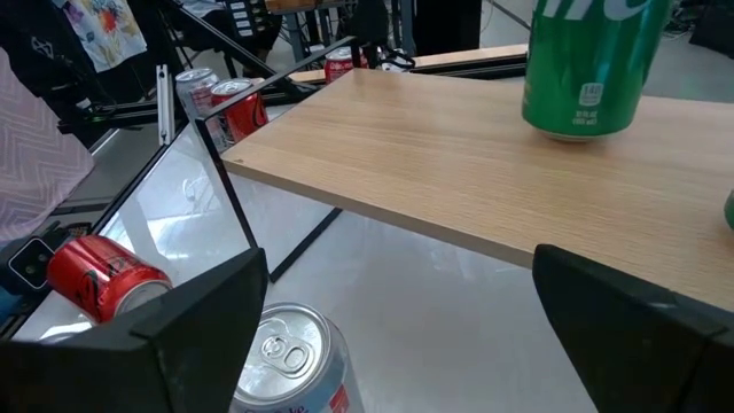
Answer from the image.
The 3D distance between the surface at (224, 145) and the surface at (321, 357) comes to 49.4 centimeters.
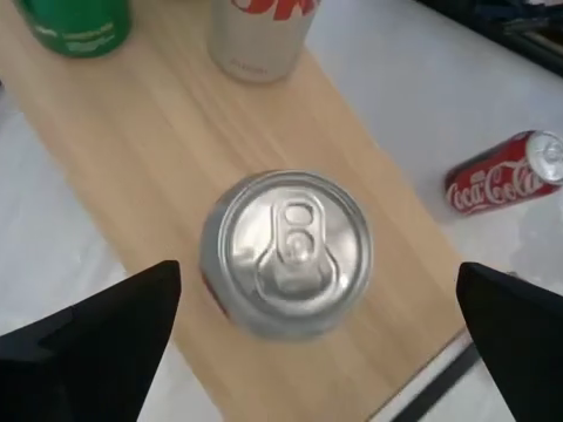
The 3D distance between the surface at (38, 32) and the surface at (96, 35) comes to 3.3 centimeters.
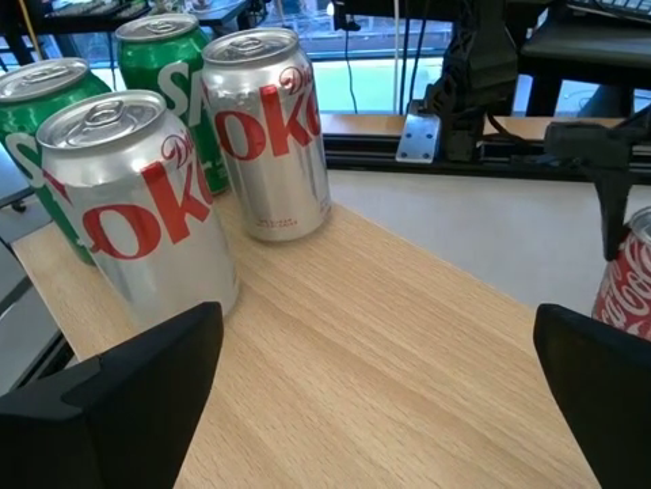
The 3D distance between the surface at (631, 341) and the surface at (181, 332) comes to 8.6 centimeters.
